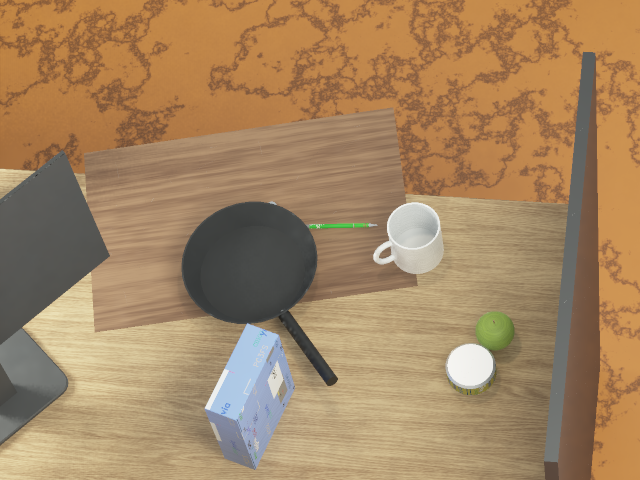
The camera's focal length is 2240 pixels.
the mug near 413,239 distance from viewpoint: 3.9 m.
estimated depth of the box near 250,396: 3.6 m.
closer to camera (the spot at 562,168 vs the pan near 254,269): The pan near 254,269.
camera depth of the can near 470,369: 3.8 m.
